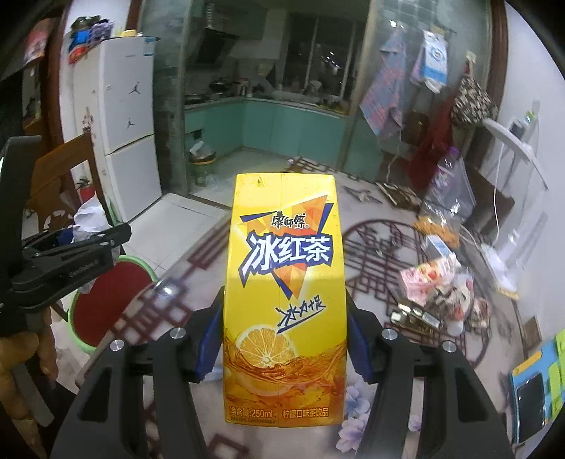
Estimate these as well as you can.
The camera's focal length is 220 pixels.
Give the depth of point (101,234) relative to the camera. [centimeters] 12.7
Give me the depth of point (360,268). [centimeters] 39.2
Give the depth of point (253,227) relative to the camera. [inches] 4.2
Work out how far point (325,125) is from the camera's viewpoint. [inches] 90.8
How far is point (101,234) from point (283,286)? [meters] 0.149
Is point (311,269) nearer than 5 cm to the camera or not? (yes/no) No
